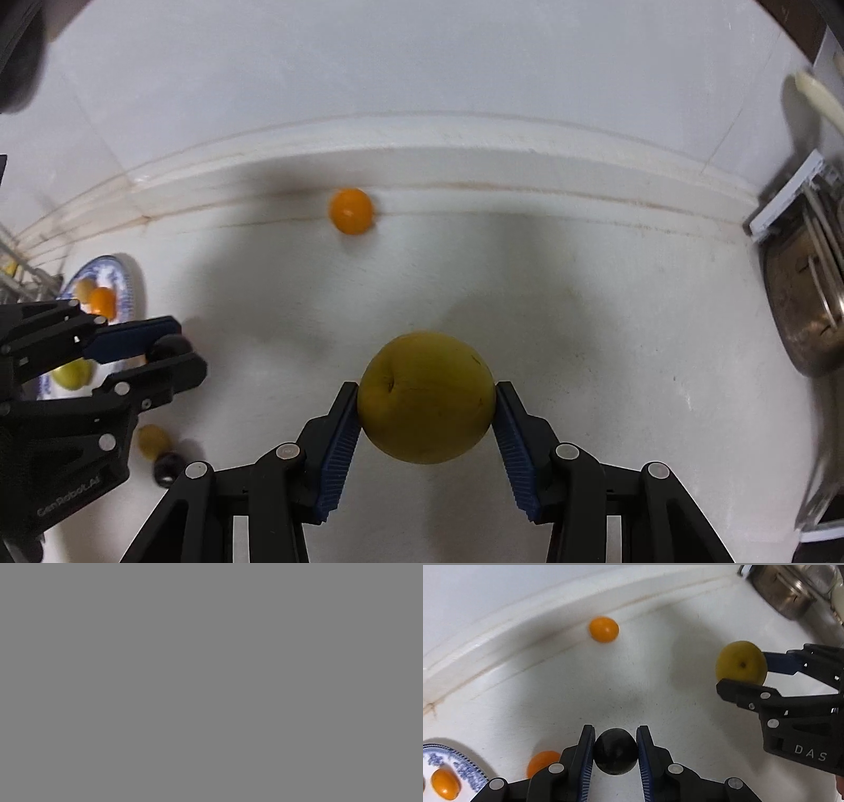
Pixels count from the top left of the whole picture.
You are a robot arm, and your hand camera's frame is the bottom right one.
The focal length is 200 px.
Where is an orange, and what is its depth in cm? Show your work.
Location: (603, 629)
Opposite edges: (589, 622), (617, 636)
Apparent span = √((617 - 589)² + (636 - 622)²) = 31 px
Physical span ≈ 3.7 cm
Depth = focal length × physical span / apparent span = 200 × 3.7 / 31 = 23.9 cm
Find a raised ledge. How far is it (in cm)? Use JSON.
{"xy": [539, 612], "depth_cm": 20.8}
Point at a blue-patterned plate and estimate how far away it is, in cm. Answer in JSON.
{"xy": [465, 763], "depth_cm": 14.7}
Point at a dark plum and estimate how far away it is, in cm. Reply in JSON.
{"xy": [615, 755], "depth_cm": 10.3}
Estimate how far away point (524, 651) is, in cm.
23.1
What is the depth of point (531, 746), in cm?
18.0
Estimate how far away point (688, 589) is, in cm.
33.3
